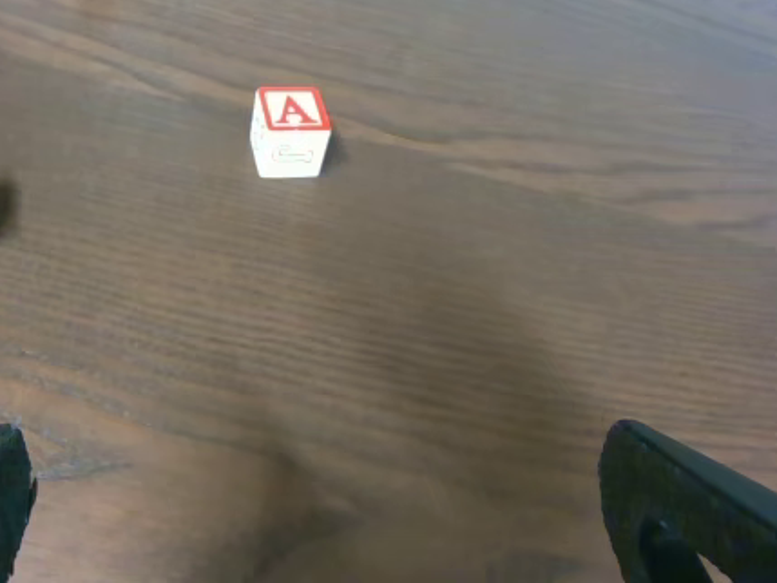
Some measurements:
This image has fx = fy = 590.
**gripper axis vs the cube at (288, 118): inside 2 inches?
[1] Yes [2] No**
[1]

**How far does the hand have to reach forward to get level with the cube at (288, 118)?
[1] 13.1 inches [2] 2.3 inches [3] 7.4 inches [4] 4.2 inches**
[3]

